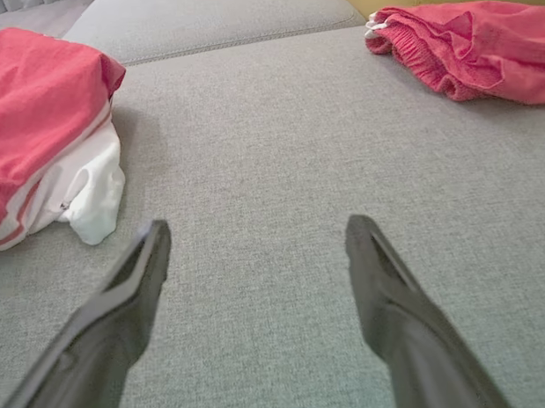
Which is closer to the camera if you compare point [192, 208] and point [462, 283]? point [462, 283]
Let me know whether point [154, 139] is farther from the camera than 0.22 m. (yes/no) Yes
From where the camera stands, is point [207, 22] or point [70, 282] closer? point [70, 282]
